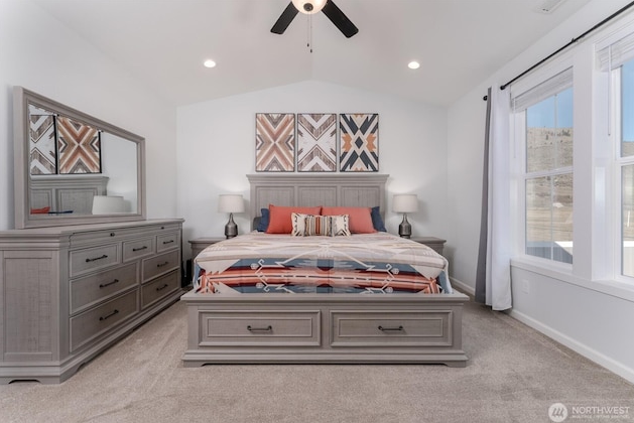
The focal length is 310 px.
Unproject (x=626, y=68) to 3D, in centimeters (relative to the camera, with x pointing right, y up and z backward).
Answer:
(207, 95, -204)

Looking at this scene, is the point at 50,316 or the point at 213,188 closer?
the point at 50,316

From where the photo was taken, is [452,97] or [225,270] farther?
[452,97]

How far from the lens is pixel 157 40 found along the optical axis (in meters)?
2.86

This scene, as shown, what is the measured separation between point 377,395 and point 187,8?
3.14 m

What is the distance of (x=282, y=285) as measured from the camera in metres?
2.12

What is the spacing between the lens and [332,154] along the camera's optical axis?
436 centimetres

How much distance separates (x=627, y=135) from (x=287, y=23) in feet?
8.17

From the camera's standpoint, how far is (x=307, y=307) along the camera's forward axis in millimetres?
2058

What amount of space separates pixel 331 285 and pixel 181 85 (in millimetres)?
3183

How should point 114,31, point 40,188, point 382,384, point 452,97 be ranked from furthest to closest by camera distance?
point 452,97 → point 114,31 → point 40,188 → point 382,384

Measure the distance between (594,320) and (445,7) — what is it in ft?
8.45

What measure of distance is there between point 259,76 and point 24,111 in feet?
8.14

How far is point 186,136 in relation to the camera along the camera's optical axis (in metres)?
4.36

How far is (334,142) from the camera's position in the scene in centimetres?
435

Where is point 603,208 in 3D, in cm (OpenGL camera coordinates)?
(200, 2, -213)

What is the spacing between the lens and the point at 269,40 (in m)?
3.16

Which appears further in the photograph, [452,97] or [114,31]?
[452,97]

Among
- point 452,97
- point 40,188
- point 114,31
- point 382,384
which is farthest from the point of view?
point 452,97

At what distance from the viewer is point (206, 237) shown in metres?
4.32

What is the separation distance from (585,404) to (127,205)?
12.6 feet

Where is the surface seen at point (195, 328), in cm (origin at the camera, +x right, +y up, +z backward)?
(-81, -78, -204)

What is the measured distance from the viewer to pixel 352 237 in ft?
10.4
